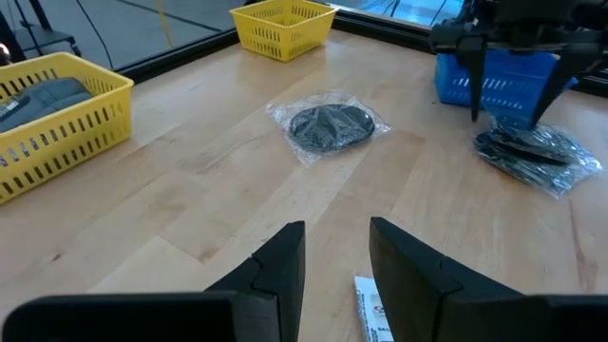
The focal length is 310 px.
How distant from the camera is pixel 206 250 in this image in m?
0.212

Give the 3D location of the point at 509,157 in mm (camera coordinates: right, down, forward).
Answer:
(207, -18, 312)

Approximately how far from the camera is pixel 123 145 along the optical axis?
0.961 feet

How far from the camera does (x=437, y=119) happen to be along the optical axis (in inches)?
14.77

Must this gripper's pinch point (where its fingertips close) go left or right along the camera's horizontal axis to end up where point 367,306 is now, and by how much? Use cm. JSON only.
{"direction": "right", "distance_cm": 2.7}

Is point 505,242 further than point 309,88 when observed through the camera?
No

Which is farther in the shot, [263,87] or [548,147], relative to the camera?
[263,87]

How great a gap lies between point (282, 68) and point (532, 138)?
32.3 centimetres

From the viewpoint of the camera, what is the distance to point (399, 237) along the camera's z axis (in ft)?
0.291

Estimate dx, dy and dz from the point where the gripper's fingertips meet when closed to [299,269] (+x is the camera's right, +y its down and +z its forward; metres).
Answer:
(-0.012, 0.007, -0.025)

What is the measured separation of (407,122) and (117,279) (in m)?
0.321

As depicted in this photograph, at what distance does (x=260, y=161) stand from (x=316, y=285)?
0.442ft

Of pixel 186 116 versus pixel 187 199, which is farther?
pixel 186 116

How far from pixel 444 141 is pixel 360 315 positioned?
231 mm

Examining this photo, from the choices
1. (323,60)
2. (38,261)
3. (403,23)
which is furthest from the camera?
(403,23)

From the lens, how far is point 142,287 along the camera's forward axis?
0.189m

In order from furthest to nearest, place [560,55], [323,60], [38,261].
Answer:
[323,60], [560,55], [38,261]

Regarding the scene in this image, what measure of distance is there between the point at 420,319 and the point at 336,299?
131 millimetres

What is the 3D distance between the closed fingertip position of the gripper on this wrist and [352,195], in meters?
0.158

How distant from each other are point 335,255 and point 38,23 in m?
3.786

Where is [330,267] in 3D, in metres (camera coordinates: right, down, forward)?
(0.016, 0.063, 0.210)

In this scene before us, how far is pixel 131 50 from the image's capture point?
2.531 metres

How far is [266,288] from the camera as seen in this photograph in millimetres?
61

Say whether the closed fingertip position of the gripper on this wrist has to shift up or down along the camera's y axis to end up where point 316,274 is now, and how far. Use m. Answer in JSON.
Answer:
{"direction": "down", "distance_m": 0.047}

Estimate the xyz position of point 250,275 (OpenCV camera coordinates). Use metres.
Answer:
(-0.012, 0.022, 0.067)

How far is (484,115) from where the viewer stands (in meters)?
0.390

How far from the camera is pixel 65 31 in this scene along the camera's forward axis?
2.773 m
